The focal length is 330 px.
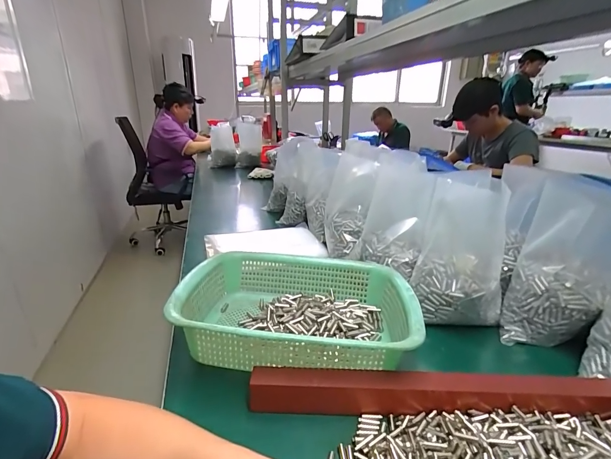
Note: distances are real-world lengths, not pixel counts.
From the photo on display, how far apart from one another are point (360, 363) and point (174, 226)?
8.745 feet

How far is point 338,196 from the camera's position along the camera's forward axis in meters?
0.745

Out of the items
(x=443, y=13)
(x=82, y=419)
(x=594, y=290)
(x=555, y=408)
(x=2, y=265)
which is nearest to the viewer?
(x=82, y=419)

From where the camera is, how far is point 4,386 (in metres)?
0.230

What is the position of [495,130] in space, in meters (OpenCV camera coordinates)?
(0.817, -0.422, 1.425)

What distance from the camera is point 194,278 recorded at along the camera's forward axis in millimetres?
451

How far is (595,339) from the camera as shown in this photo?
1.331ft

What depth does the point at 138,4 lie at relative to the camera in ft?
7.140

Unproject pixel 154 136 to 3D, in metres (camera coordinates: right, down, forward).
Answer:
(-1.070, -0.658, 2.360)

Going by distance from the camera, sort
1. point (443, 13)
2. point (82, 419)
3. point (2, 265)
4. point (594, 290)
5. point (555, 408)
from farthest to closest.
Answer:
1. point (2, 265)
2. point (443, 13)
3. point (594, 290)
4. point (555, 408)
5. point (82, 419)

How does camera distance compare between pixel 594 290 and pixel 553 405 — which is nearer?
pixel 553 405

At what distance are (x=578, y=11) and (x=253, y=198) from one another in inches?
47.05

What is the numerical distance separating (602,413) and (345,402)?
0.270 m

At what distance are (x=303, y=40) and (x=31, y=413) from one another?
1.226 meters

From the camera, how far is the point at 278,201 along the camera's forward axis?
40.03 inches

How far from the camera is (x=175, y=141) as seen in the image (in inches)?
91.87

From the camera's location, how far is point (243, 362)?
37.4cm

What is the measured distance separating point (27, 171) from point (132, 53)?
1.391 metres

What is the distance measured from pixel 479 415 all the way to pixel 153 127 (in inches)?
99.24

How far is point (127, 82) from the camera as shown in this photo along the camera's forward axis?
7.523 ft

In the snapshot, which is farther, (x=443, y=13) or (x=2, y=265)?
(x=2, y=265)

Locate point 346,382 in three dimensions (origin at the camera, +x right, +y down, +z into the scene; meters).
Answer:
(0.043, 0.158, 0.344)
